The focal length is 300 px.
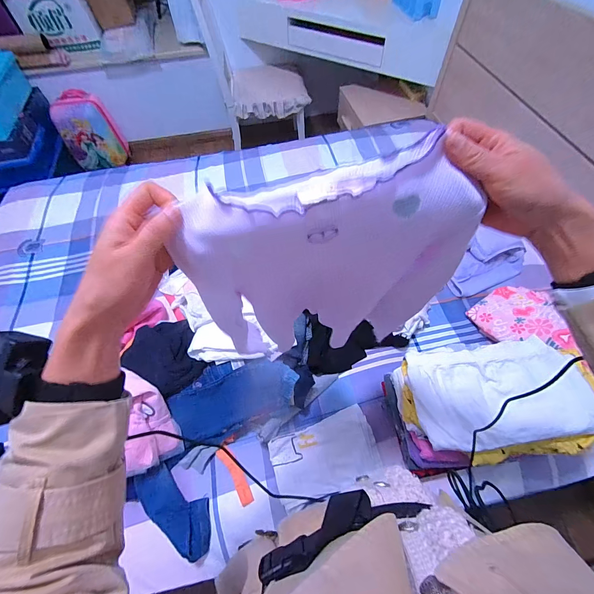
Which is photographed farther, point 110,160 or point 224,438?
point 110,160

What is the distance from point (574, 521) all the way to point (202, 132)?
2.964 m

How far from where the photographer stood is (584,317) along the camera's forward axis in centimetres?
25.3

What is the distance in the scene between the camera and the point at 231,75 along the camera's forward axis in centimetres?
192.0

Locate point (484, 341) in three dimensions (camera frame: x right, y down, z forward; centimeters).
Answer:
(54.2, 12.9, 87.6)

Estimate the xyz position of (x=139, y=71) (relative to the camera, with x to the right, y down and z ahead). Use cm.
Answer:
(-101.5, -144.9, 195.2)

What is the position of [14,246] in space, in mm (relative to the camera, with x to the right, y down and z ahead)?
(-1064, -190, 1144)

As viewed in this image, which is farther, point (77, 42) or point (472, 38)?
point (77, 42)

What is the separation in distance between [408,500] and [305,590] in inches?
7.92

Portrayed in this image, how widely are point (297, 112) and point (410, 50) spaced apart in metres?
0.648

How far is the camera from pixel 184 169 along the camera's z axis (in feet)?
4.699

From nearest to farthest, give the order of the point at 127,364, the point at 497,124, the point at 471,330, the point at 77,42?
the point at 127,364, the point at 471,330, the point at 497,124, the point at 77,42

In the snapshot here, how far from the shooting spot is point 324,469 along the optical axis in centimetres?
73.8

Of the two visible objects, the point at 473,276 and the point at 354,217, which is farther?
the point at 473,276

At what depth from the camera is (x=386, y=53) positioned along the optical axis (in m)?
1.586

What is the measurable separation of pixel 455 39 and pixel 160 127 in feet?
6.229

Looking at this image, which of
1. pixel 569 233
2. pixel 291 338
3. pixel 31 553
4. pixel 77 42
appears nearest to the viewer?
pixel 31 553

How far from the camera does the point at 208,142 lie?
2.383m

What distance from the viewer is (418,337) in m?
0.928

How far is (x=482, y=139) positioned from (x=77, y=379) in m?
0.375

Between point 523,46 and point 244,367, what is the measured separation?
1.378 metres

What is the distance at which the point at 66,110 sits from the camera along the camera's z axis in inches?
74.40

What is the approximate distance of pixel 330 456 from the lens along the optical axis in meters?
0.750
